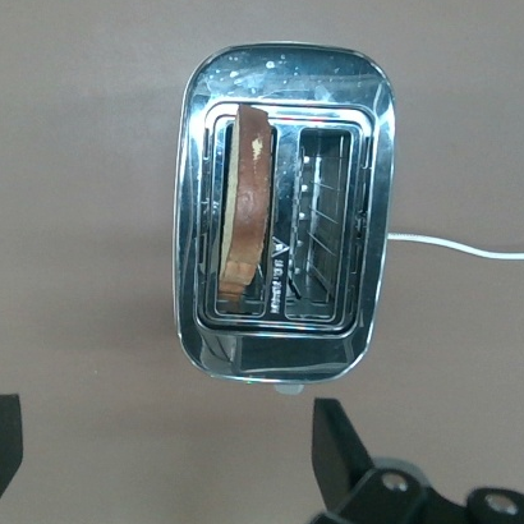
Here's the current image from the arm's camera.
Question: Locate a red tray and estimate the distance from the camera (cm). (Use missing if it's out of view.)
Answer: missing

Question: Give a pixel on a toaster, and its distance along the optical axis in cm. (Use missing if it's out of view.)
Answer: (196,240), 35.9 centimetres

